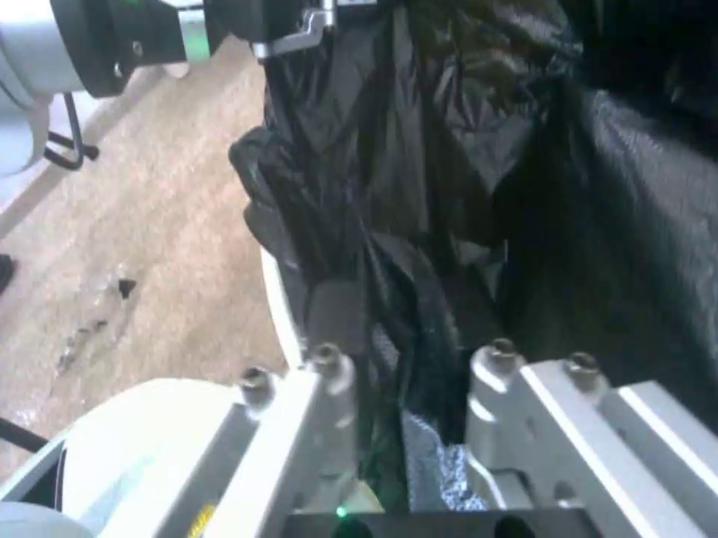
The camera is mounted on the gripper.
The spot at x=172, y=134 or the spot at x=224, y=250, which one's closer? spot at x=224, y=250
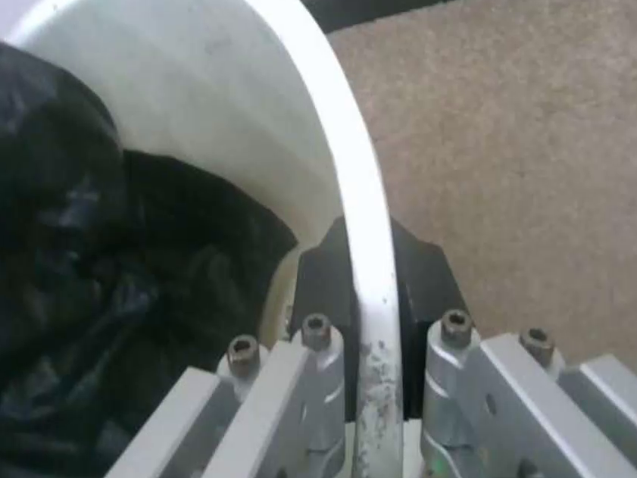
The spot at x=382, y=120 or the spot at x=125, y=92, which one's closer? spot at x=125, y=92
